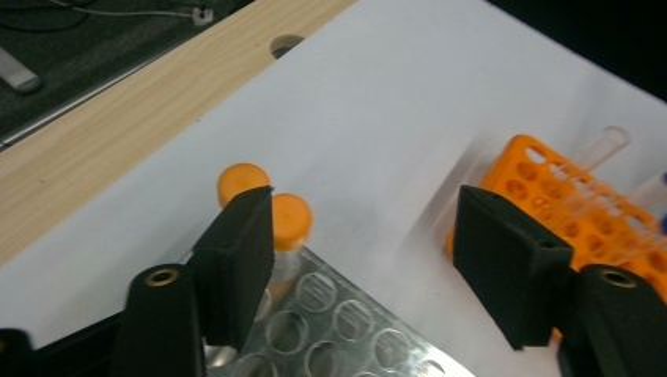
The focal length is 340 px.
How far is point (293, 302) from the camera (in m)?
0.168
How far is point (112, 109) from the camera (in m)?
0.308
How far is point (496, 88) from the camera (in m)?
0.382
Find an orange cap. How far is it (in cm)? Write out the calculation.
Position in the image: (293, 215)
Edge pixels: (292, 195), (292, 248)
Size in pixels = 248 − 195 = 53 px
Physical size ≈ 2.1 cm
Distance from the camera = focal length × physical size / size in pixels = 340 × 2.1 / 53 = 13.5 cm
